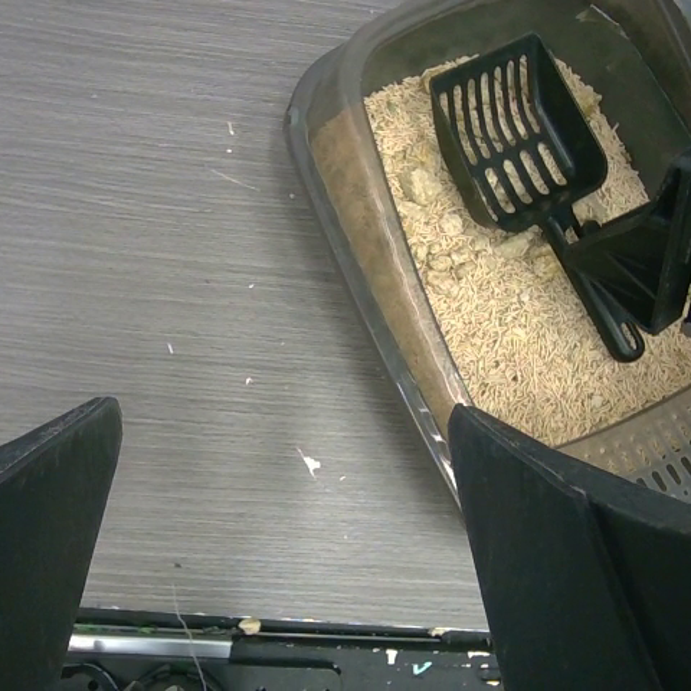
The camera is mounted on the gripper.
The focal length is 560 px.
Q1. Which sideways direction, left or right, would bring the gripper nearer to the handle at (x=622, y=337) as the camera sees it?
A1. right

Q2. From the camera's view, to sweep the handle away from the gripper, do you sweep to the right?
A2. yes

